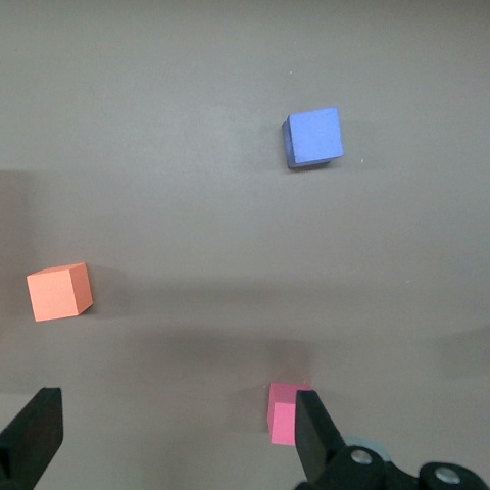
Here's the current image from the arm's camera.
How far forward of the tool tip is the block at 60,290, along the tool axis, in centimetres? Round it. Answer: 35
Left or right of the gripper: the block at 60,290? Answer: left
